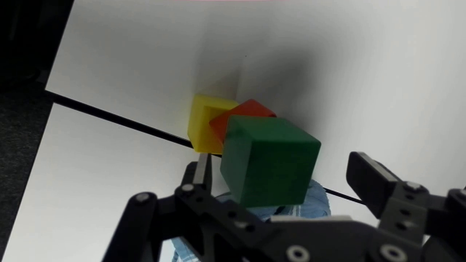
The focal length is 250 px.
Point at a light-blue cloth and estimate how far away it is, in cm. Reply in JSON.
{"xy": [314, 208], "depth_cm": 30.6}
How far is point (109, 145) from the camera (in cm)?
27.4
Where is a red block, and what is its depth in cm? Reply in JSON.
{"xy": [251, 108], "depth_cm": 22.7}
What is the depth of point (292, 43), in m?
0.293
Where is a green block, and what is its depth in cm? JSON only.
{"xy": [271, 150], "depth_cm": 15.7}
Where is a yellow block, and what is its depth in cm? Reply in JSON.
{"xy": [209, 106], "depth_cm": 23.7}
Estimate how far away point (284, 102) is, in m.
0.319
